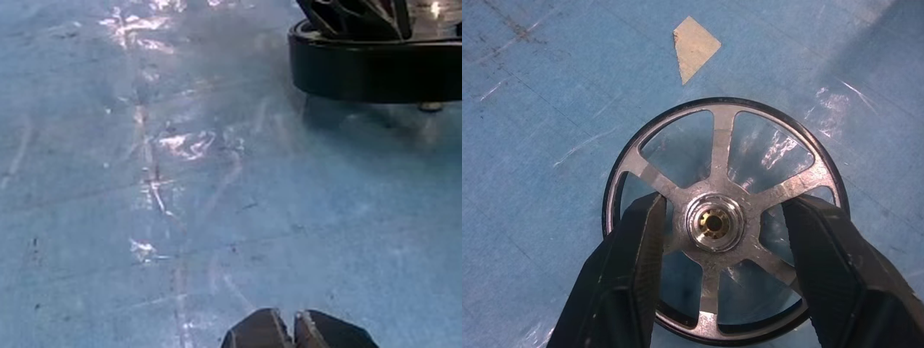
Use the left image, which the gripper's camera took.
the rotor at pixel [444, 40] camera depth:
17.9 cm.
true distance the rotor at pixel [444, 40] to pixel [31, 229]:
11.7 cm.
pixel [158, 199] z distance from camera:
19.0 cm.
farther of pixel [308, 172] and pixel [180, 264]:
Pixel [308, 172].
